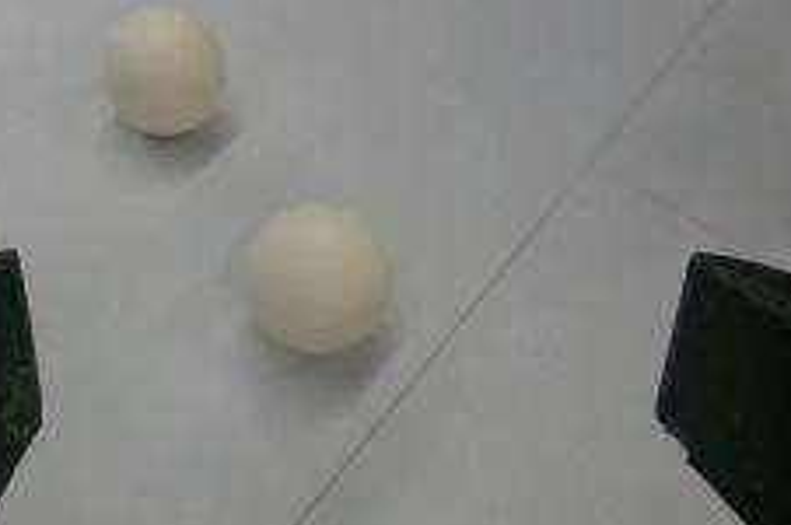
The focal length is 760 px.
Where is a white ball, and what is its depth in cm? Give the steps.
Position in the image: (320, 278)
Endpoints: (318, 204), (318, 351)
Apparent size = 351 - 204 = 147 px
Real size ≈ 3.8 cm
Depth = focal length × real size / apparent size = 760 × 3.8 / 147 = 19.6 cm
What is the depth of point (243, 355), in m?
0.22
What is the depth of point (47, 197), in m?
0.24
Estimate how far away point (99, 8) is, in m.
0.30
